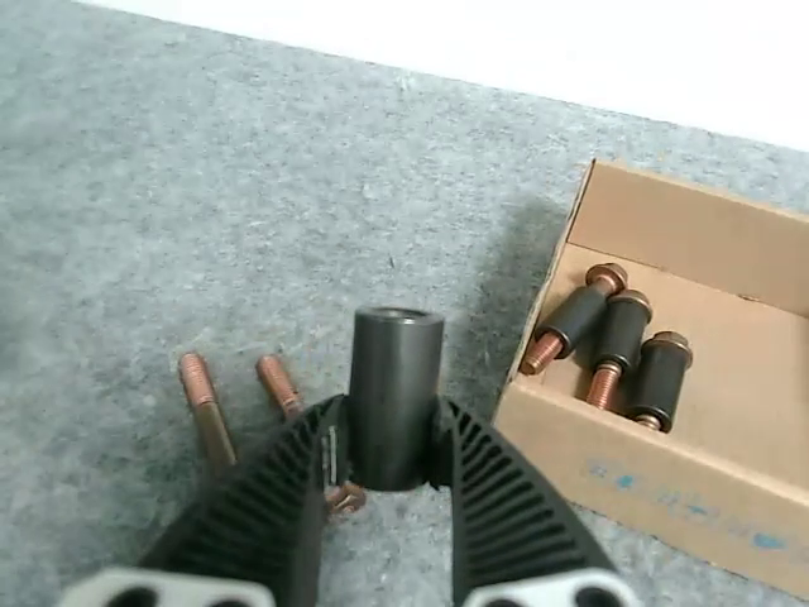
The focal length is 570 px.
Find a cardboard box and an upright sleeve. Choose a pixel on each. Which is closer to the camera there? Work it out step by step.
Cardboard box: at (657, 448), depth ≈ 16.7 cm
Upright sleeve: at (395, 372), depth ≈ 11.9 cm
Depths: 11.9 < 16.7
Closer: upright sleeve
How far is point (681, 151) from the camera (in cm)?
39.4
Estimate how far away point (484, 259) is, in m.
0.293
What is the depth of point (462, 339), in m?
0.253
